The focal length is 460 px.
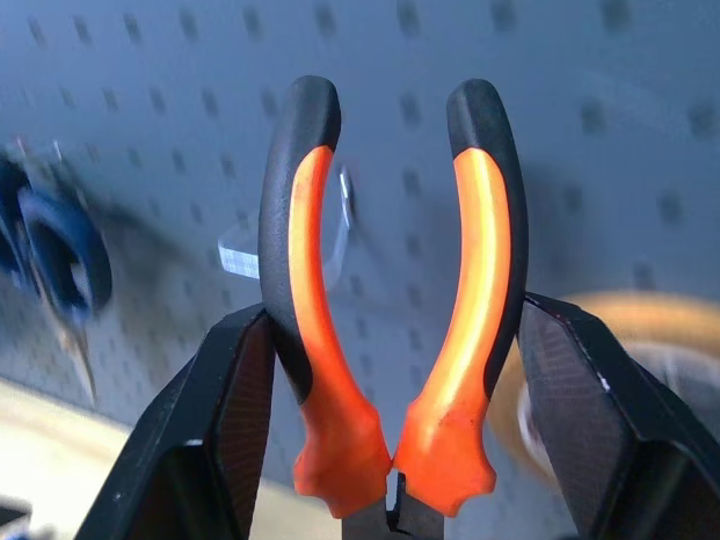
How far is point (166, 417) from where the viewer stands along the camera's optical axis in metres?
0.064

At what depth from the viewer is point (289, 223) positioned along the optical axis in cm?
8.6

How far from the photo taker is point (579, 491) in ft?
0.246

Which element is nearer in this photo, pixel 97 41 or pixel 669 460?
pixel 669 460

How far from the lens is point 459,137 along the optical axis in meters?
0.093

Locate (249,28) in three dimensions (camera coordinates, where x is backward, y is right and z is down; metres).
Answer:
(-0.154, -0.037, -0.082)

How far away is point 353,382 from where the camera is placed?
0.087 metres

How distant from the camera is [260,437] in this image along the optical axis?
0.270ft

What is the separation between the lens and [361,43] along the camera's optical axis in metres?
0.145

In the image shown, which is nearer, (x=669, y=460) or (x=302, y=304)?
(x=669, y=460)

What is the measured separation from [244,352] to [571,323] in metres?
0.056

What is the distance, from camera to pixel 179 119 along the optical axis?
7.22 inches

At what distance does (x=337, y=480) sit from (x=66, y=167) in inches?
8.41

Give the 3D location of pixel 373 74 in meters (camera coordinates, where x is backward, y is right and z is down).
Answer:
(-0.148, 0.004, -0.063)

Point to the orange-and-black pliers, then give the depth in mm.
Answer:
[480, 284], 86 mm

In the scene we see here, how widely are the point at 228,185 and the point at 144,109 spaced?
47mm

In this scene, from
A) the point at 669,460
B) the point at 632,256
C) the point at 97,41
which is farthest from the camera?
the point at 97,41

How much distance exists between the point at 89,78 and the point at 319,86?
0.487 ft
